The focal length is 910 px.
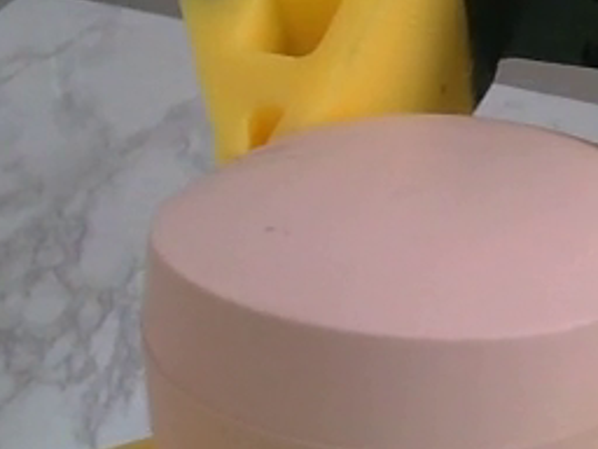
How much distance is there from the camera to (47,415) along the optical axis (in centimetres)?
47.3

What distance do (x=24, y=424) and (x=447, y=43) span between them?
398mm

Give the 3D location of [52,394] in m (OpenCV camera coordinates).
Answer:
(-0.120, 0.084, 0.482)

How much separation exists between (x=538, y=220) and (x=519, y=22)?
0.094 m

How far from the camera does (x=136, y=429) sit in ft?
1.524

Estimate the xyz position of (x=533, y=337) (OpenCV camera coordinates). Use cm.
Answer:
(1.5, 0.7, 5.8)

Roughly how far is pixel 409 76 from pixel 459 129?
2.6cm

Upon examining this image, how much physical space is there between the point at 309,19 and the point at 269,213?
0.140ft

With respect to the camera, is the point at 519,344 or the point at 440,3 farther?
the point at 440,3

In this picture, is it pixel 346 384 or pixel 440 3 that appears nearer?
pixel 346 384

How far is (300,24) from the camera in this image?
10.8 cm

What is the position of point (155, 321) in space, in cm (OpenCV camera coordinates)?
(-1.0, 0.7, 6.9)

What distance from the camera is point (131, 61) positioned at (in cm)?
70.4

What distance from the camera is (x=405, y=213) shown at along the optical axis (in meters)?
0.070

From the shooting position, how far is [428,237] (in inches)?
2.63

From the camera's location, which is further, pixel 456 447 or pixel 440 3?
pixel 440 3

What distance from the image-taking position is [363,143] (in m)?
0.084

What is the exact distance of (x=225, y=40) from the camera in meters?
0.105

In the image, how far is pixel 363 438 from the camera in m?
0.059

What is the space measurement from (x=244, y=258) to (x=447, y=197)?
0.018 meters
